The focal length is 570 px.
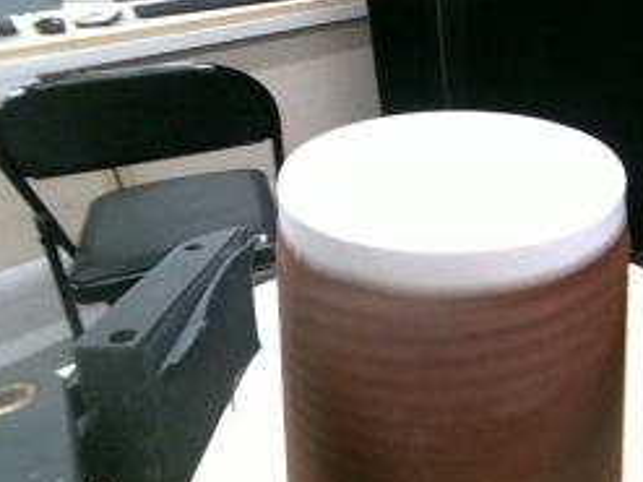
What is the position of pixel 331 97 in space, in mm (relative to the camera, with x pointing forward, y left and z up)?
(1692, -36, 431)

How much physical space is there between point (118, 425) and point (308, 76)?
1634 mm

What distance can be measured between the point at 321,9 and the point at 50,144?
88.0cm

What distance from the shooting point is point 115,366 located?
0.070 m

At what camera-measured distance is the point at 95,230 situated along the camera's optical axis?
1.185 meters

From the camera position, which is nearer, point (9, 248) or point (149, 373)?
point (149, 373)

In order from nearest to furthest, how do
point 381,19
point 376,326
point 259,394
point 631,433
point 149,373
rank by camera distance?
point 149,373
point 376,326
point 631,433
point 259,394
point 381,19

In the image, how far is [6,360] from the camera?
4.853ft

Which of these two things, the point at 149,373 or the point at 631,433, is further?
the point at 631,433

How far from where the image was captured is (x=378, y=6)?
4.479ft

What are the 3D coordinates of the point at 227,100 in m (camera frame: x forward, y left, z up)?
(0.937, 0.148, 0.229)

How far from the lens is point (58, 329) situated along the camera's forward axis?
5.097ft

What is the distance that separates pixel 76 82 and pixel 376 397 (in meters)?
0.894

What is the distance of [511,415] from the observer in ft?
0.308

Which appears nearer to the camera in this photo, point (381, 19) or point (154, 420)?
point (154, 420)

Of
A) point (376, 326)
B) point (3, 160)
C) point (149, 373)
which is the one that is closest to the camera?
point (149, 373)

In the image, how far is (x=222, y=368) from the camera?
0.091 meters

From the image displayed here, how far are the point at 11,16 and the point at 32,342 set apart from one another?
877 millimetres

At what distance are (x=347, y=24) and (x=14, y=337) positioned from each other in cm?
120.0

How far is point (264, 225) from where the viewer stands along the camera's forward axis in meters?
1.119

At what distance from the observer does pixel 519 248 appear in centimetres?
7.4

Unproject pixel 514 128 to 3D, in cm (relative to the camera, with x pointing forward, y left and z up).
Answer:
(10.6, -3.8, 2.2)

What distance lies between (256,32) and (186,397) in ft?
5.086
